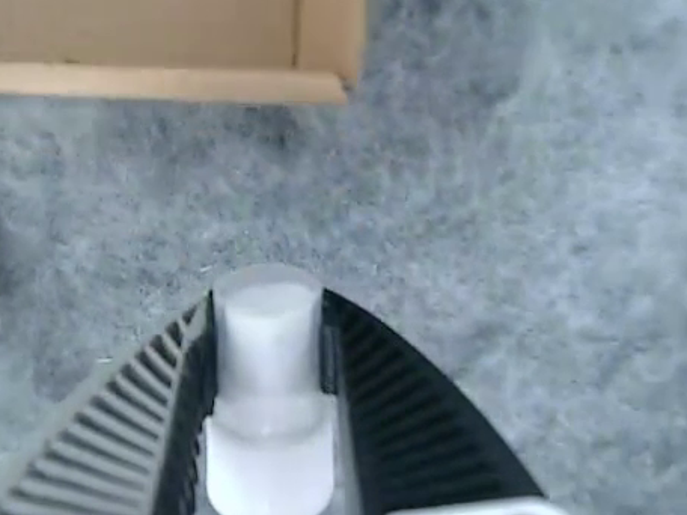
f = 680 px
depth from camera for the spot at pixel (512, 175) 7.8 inches
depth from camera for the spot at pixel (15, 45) 6.5 inches
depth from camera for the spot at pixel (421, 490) 3.5 inches
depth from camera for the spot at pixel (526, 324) 8.1 inches
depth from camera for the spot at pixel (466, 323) 8.0 inches
